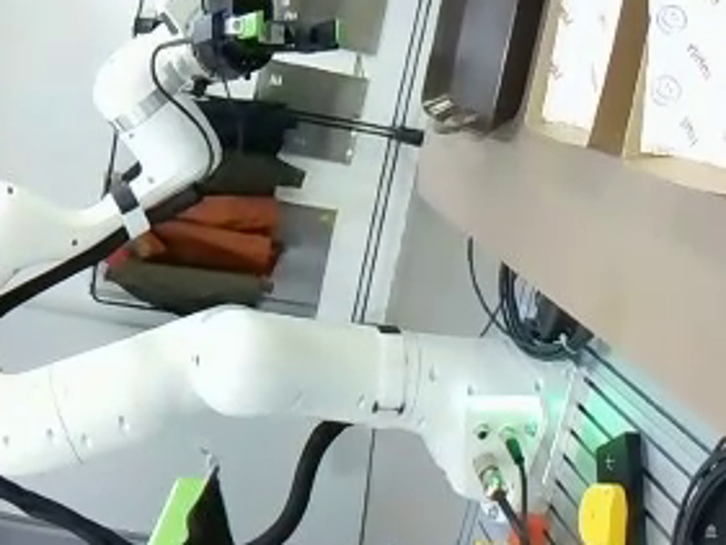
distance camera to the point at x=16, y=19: 4.235 metres.
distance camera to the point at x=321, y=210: 4.554 metres.
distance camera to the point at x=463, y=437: 1.004 metres.
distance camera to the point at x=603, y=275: 0.634 metres.
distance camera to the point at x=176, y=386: 0.950 metres.
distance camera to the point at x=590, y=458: 0.889 metres.
